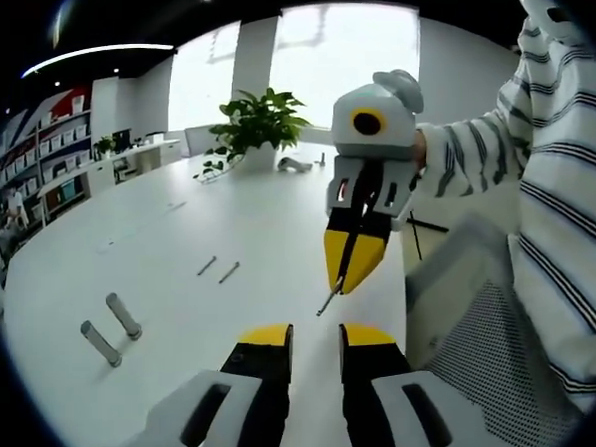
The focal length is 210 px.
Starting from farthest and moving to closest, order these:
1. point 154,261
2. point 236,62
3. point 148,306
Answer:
point 236,62, point 154,261, point 148,306

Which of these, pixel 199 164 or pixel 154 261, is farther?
pixel 199 164

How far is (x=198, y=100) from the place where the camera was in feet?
9.429

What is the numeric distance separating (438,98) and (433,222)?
1421 mm

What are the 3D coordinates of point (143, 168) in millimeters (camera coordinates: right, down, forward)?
(-2616, -942, 2782)

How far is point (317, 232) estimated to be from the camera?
43.6cm

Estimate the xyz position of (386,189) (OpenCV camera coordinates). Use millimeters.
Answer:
(74, -29, 166)

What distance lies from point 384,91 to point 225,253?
33.4 centimetres

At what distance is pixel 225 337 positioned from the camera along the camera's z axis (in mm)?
211

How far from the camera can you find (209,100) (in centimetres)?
279.8

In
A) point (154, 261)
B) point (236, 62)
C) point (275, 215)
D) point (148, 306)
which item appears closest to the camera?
point (148, 306)

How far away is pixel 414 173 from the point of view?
163 mm

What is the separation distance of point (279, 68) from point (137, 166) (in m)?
2.843

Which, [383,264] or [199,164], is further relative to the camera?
[199,164]

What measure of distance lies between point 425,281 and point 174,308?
1.237 ft

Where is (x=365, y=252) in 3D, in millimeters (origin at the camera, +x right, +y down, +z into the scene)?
(49, 21, 148)

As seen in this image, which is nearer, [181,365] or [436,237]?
[181,365]

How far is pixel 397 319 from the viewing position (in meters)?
0.240

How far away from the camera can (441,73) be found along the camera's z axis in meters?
1.423

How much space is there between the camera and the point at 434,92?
1565mm

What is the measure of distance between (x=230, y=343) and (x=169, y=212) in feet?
1.391

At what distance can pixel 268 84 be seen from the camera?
89.34 inches

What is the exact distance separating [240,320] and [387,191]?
0.219 meters
